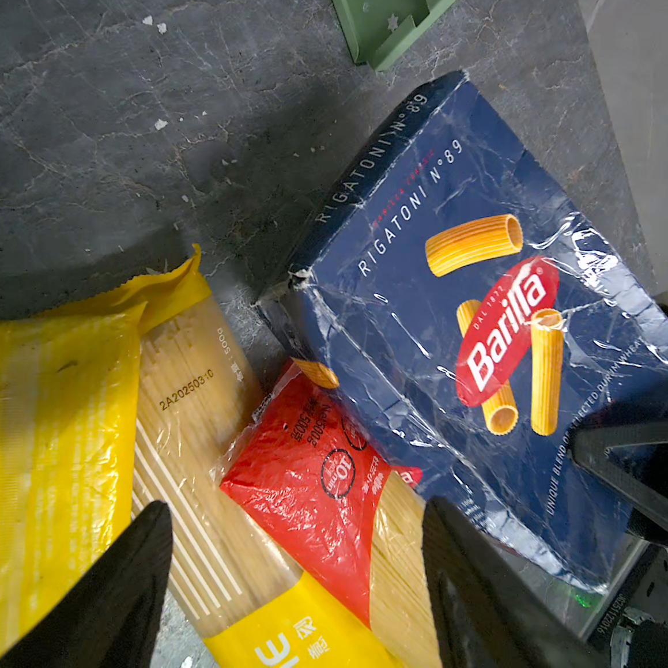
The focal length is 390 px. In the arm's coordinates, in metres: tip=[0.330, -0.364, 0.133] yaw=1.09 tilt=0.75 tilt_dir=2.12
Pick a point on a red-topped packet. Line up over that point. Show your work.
Red-topped packet: at (305, 479)
Spot straight below the gripper: (205, 454)
Offset right in the picture ≈ 0.043 m
Offset up in the picture ≈ -0.010 m
Picture right, in the arm's axes = (cos(yaw), sin(yaw)) = (cos(1.09), sin(1.09)) = (0.462, 0.887)
Picture up, in the arm's axes = (-sin(yaw), cos(yaw)) = (-0.887, 0.462)
Move = offset right × picture right + offset up × picture up = 0.043 × (0.462, 0.887) + (-0.010) × (-0.887, 0.462) = (0.029, 0.034) m
Goal = tip + move = (0.330, -0.364) + (0.029, 0.034) = (0.359, -0.330) m
Length of the move = √(0.029² + 0.034²) = 0.045 m
Lined up to begin with (within 0.02 m)? 0.045 ≥ 0.02, so no
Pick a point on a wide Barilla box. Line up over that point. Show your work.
Wide Barilla box: at (459, 306)
Spot straight below the gripper: (205, 454)
Offset right in the picture ≈ 0.105 m
Offset up in the picture ≈ 0.064 m
Picture right, in the arm's axes = (cos(yaw), sin(yaw)) = (cos(1.09), sin(1.09)) = (0.462, 0.887)
Picture up, in the arm's axes = (-sin(yaw), cos(yaw)) = (-0.887, 0.462)
Move = offset right × picture right + offset up × picture up = 0.105 × (0.462, 0.887) + 0.064 × (-0.887, 0.462) = (-0.008, 0.123) m
Goal = tip + move = (0.330, -0.364) + (-0.008, 0.123) = (0.322, -0.241) m
Length of the move = √((-0.008)² + 0.123²) = 0.123 m
Lined up to begin with (within 0.02 m)? 0.123 ≥ 0.02, so no
